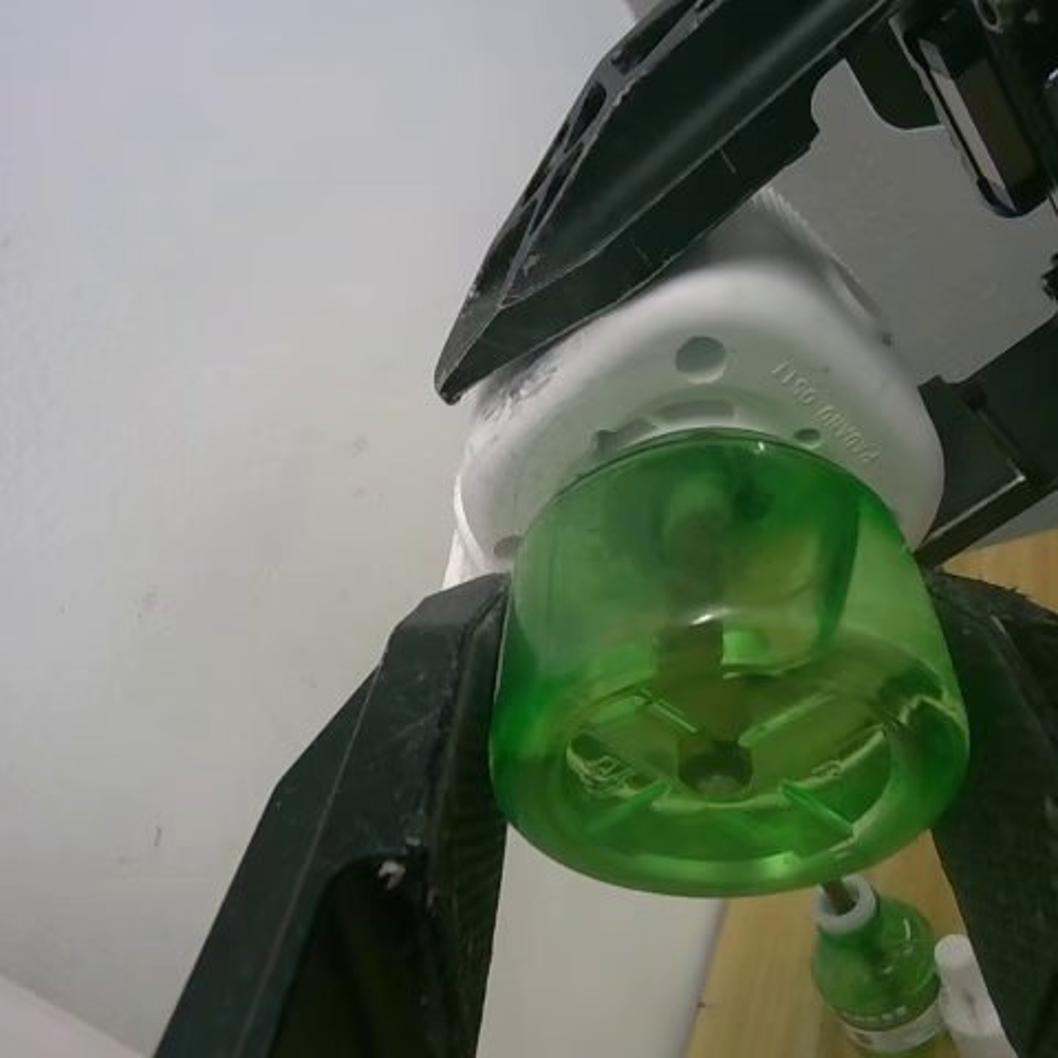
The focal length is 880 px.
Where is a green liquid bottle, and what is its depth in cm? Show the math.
Position in the image: (719, 697)
Edge pixels: (503, 642), (959, 691)
Size in pixels = sqrt((959 - 503)^2 + (691 - 642)^2) = 459 px
True size: about 3.9 cm
Depth = focal length * true size / size in pixels = 880 * 3.9 / 459 = 7.5 cm
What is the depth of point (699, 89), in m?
0.092
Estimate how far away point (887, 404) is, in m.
0.092
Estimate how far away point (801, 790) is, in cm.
7.9
